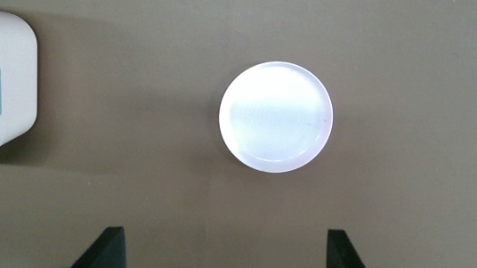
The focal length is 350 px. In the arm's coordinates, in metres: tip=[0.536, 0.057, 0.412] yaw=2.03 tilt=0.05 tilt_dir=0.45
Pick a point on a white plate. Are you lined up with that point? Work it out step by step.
White plate: at (277, 110)
Going straight down, the gripper lands at: (243, 106)
Gap right in the image ≈ 0.056 m
Gap up in the image ≈ -0.009 m
Image right, in the arm's axes = (cos(yaw), sin(yaw)) = (cos(2.03), sin(2.03)) = (-0.443, 0.896)
Image up, in the arm's axes = (-sin(yaw), cos(yaw)) = (-0.896, -0.443)
Move = gap right × image right + gap up × image up = 0.056 × (-0.443, 0.896) + (-0.009) × (-0.896, -0.443) = (-0.017, 0.054) m
Target = tip + move = (0.536, 0.057) + (-0.017, 0.054) = (0.519, 0.111) m
Length of the move = √((-0.017)² + 0.054²) = 0.057 m
Lined up (within 0.02 m)? 0.057 ≥ 0.02, so no
